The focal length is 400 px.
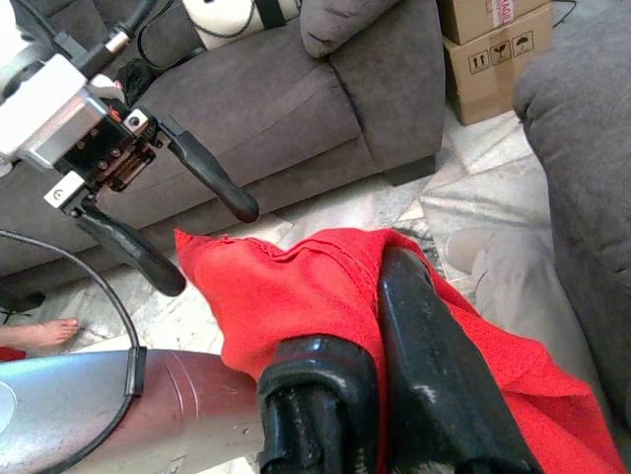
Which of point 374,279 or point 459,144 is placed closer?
point 374,279

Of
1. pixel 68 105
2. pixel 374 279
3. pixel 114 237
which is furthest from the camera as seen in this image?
pixel 114 237

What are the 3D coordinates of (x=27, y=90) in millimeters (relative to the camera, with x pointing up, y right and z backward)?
(57, -116, -160)

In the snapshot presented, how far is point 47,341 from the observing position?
4.464 ft

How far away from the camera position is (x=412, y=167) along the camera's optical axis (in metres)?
1.031

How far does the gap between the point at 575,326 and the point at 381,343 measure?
582mm

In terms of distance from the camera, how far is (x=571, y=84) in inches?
11.60

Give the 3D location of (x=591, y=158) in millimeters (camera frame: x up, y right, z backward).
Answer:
(50, 189, -270)

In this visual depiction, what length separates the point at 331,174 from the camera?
3.403ft

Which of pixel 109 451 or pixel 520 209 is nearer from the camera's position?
pixel 109 451

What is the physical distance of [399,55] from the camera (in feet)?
2.675

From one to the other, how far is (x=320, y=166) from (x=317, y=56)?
0.912 feet

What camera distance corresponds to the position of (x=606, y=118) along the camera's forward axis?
10.51 inches

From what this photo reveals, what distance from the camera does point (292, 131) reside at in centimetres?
91.0

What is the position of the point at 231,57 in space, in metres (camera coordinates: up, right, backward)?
(0.444, -0.214, -1.010)

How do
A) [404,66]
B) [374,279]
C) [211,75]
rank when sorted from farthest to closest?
[211,75] → [404,66] → [374,279]

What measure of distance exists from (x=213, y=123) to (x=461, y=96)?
64.0 cm

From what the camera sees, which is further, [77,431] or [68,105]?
[77,431]

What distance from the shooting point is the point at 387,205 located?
1.054m

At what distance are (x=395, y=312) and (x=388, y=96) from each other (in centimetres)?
88.3

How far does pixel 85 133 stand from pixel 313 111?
745 mm

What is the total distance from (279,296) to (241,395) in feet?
0.978

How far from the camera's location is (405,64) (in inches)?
32.58
